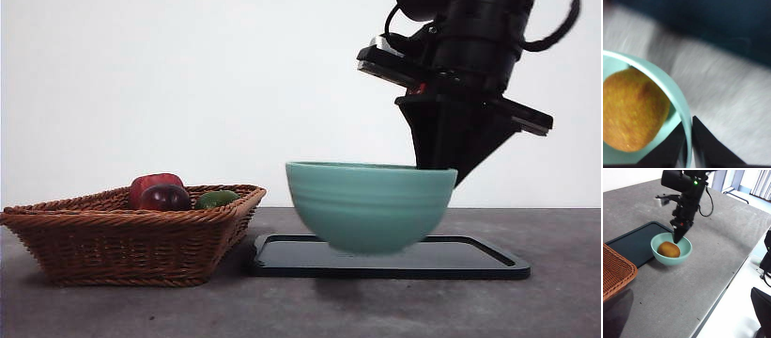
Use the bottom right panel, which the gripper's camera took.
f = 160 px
<question>Tell me the sideways offset of the bowl at (683, 248) relative to the end effector.</question>
<answer>My estimate is 3.2 cm to the left.</answer>
<question>From the tips of the fingers, how far forward along the approach axis is the bowl at (683, 248)?</question>
<answer>About 41.4 cm, forward only.</answer>
